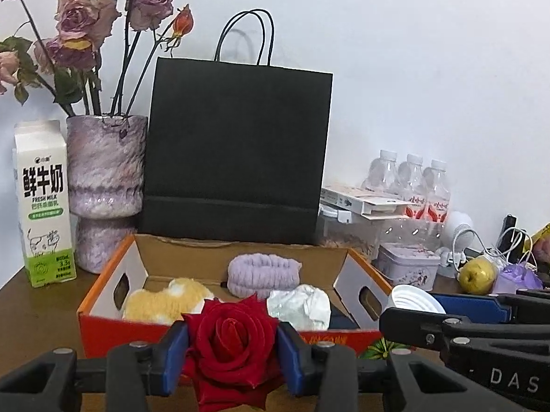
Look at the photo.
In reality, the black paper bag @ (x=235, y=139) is 250 mm wide.
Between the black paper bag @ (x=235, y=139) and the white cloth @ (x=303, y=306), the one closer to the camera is the white cloth.
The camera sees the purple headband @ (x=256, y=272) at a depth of 455 mm.
